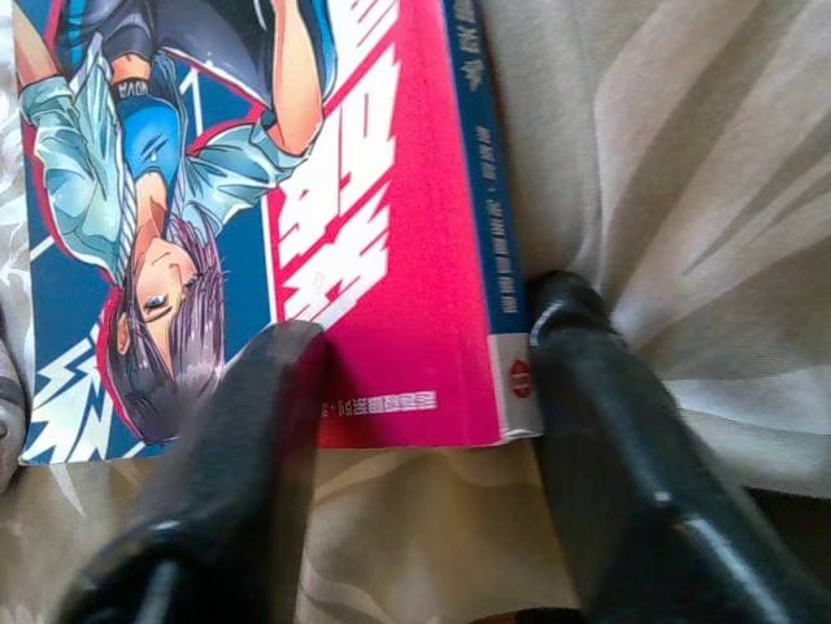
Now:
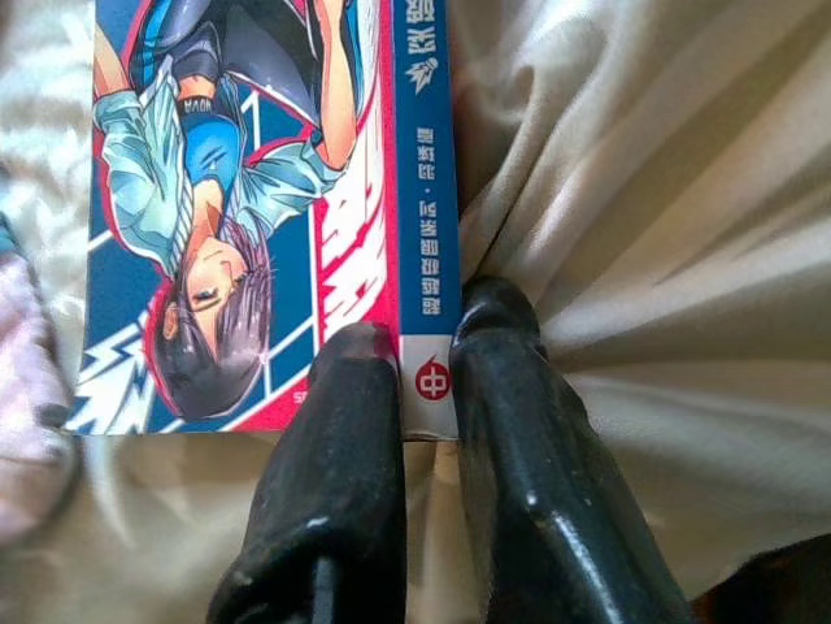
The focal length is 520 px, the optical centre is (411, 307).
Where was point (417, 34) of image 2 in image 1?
out of view
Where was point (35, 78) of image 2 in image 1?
out of view
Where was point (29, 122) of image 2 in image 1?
out of view
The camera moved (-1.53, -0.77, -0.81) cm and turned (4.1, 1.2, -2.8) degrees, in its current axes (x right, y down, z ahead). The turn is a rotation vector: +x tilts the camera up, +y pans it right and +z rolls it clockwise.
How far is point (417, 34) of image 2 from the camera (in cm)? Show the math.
Match in image 1: out of view, so can't triangulate
Depth by eye ≈ 10.1 cm
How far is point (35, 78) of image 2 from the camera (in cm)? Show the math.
Match in image 1: out of view, so can't triangulate
Depth by eye ≈ 25.6 cm
